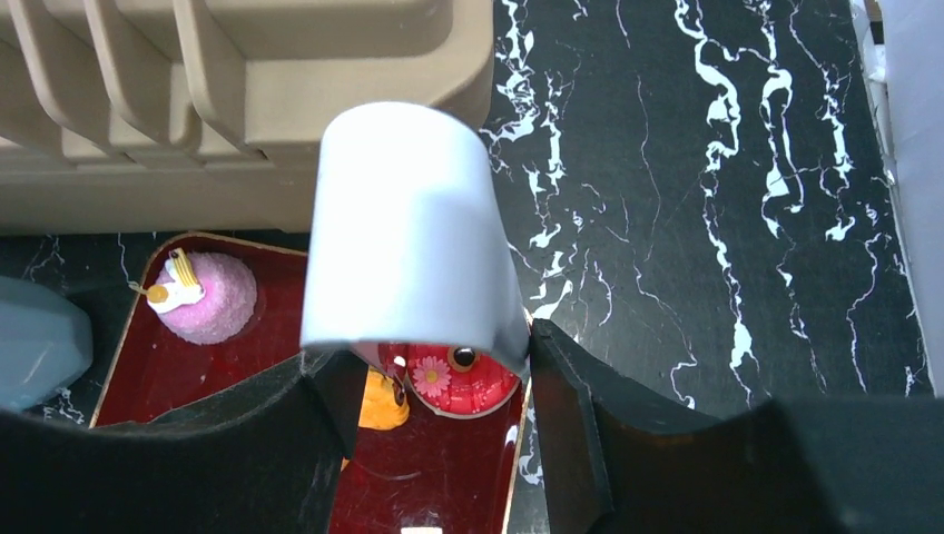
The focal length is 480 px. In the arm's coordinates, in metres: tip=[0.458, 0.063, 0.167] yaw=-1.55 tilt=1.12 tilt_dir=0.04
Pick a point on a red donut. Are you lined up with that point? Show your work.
Red donut: pixel (463, 384)
Spot straight below the gripper: (447, 328)
Offset right in the picture ~ 0.000 m
Offset up in the picture ~ -0.014 m
Picture right, in the arm's axes = (cos(yaw), sin(yaw)) = (cos(-1.55), sin(-1.55)) = (0.021, -1.000)
Picture up, in the arm's axes = (-sin(yaw), cos(yaw)) = (1.000, 0.021)
Move = offset right * picture right + offset up * picture up = 0.000 * (0.021, -1.000) + (-0.014) * (1.000, 0.021) = (-0.014, 0.000) m
Goal = tip + move = (0.458, 0.063) + (-0.014, 0.000) = (0.444, 0.063) m
Length of the move = sqrt((-0.014)**2 + 0.000**2) = 0.014 m
Lined up (within 0.02 m)? 0.014 < 0.02, so yes
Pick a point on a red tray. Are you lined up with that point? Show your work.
Red tray: pixel (428, 477)
Spot straight below the gripper: (447, 328)
Offset right in the picture ~ -0.023 m
Offset up in the picture ~ -0.067 m
Picture right, in the arm's axes = (cos(yaw), sin(yaw)) = (cos(-1.55), sin(-1.55)) = (0.021, -1.000)
Picture up, in the arm's axes = (-sin(yaw), cos(yaw)) = (1.000, 0.021)
Move = offset right * picture right + offset up * picture up = -0.023 * (0.021, -1.000) + (-0.067) * (1.000, 0.021) = (-0.067, 0.022) m
Goal = tip + move = (0.458, 0.063) + (-0.067, 0.022) = (0.391, 0.085) m
Length of the move = sqrt((-0.067)**2 + 0.022**2) = 0.071 m
Lined up (within 0.02 m)? 0.071 >= 0.02, so no
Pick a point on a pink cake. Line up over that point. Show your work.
Pink cake: pixel (207, 322)
Spot straight below the gripper: (447, 328)
Offset right in the picture ~ -0.148 m
Offset up in the picture ~ 0.022 m
Picture right, in the arm's axes = (cos(yaw), sin(yaw)) = (cos(-1.55), sin(-1.55)) = (0.021, -1.000)
Picture up, in the arm's axes = (-sin(yaw), cos(yaw)) = (1.000, 0.021)
Move = offset right * picture right + offset up * picture up = -0.148 * (0.021, -1.000) + 0.022 * (1.000, 0.021) = (0.019, 0.148) m
Goal = tip + move = (0.458, 0.063) + (0.019, 0.148) = (0.477, 0.211) m
Length of the move = sqrt(0.019**2 + 0.148**2) = 0.149 m
Lined up already (within 0.02 m)? 0.149 >= 0.02, so no
